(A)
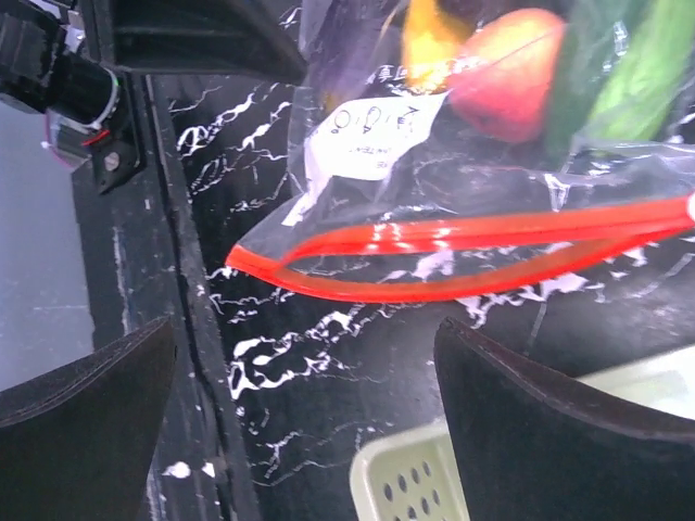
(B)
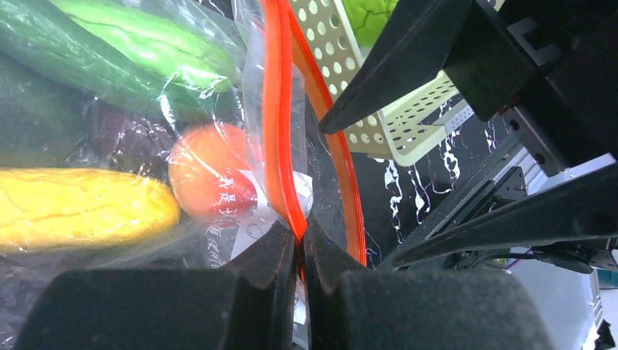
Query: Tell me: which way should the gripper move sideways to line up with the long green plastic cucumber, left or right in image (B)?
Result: left
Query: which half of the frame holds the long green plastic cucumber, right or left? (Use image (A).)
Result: right
